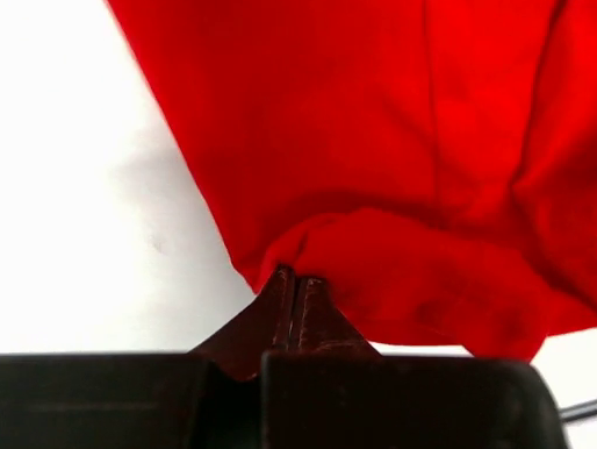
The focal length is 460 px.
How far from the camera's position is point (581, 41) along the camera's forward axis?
0.153 m

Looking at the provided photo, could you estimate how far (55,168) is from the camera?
15.4 centimetres

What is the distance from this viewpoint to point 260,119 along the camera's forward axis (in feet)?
0.503

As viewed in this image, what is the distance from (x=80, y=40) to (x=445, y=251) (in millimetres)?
147

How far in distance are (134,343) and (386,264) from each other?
0.383 ft

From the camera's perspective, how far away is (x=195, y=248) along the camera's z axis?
7.11 inches

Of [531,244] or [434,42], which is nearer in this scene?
[434,42]

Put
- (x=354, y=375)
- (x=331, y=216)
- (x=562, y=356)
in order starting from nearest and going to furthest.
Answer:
(x=354, y=375)
(x=331, y=216)
(x=562, y=356)

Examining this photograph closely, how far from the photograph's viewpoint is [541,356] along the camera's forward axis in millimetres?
262

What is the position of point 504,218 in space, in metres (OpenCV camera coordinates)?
(0.087, -0.003, 0.189)

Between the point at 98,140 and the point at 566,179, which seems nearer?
the point at 98,140

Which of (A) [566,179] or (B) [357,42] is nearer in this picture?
(B) [357,42]

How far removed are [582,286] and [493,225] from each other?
0.058 meters

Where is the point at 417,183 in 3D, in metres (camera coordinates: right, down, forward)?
(0.046, -0.016, 0.174)

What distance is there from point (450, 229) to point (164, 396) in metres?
0.171

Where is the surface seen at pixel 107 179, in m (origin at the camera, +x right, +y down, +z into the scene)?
(-0.066, -0.015, 0.159)

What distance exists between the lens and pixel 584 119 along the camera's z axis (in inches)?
6.60

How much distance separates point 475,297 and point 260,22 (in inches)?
5.61

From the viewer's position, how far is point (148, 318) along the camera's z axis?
0.197 meters

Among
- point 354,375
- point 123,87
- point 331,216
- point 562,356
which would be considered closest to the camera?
point 354,375

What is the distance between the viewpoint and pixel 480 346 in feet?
0.693

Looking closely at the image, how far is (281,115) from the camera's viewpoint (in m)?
0.154

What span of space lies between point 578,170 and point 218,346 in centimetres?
16.8
